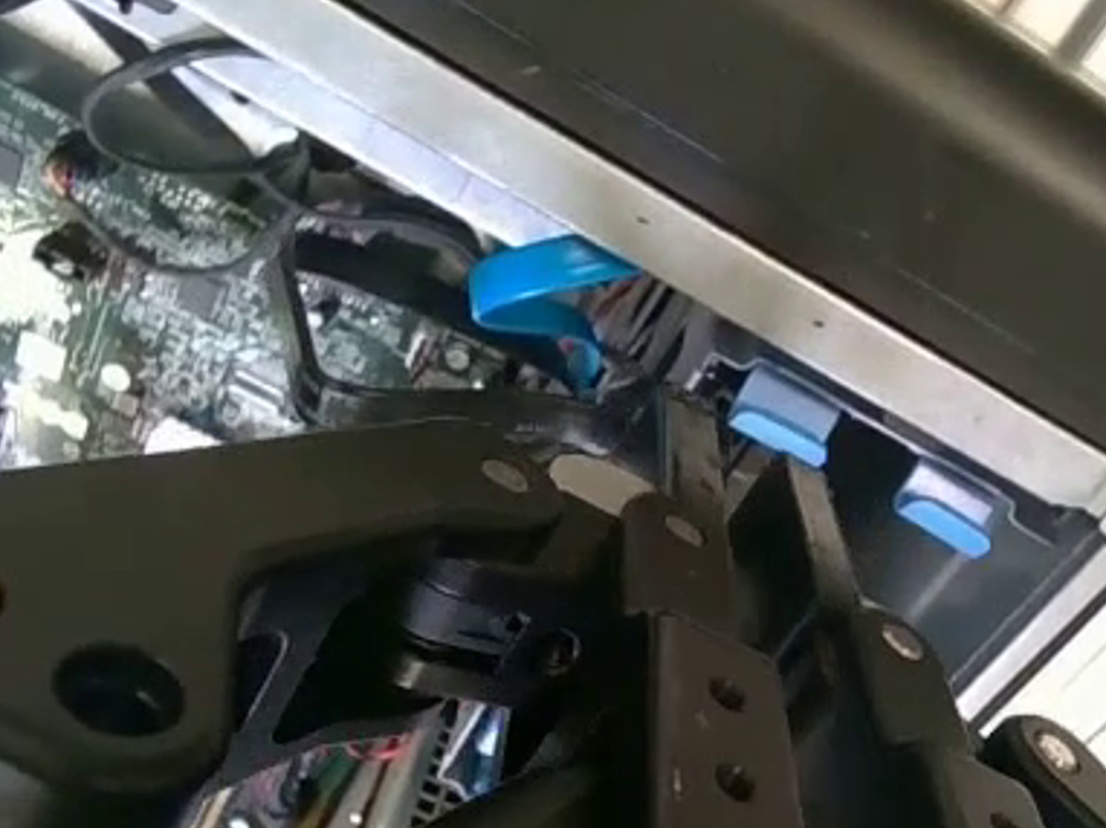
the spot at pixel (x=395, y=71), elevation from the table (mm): 167
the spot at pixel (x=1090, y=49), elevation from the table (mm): 0
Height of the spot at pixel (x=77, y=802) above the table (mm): 276
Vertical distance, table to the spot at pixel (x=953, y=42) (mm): 161
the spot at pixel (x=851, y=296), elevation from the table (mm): 167
